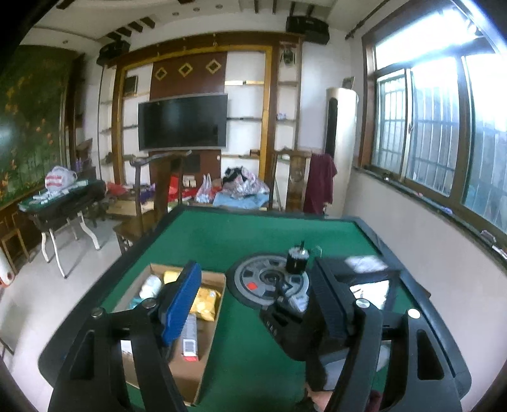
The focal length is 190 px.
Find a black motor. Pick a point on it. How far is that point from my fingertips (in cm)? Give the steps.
Where the fingertips would meet: at (254, 265), depth ≈ 13.1 cm
Black motor: at (297, 260), depth ≈ 45.7 cm
Ahead = object depth - fingertip depth = 45.7 - 13.1 = 32.6 cm
Right of the fingertips ≈ 10.5 cm
Down from the fingertips ≈ 7.6 cm
Distance = √(ahead² + right² + down²) = √(32.6² + 10.5² + 7.6²) = 35.1 cm
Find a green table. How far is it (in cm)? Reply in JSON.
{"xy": [241, 241], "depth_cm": 60.7}
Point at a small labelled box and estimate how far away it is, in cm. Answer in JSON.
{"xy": [190, 336], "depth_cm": 25.5}
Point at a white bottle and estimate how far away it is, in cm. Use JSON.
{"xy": [151, 285], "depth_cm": 34.5}
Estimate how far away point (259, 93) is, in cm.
193.4
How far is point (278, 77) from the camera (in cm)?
180.1
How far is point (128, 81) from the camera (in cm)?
179.7
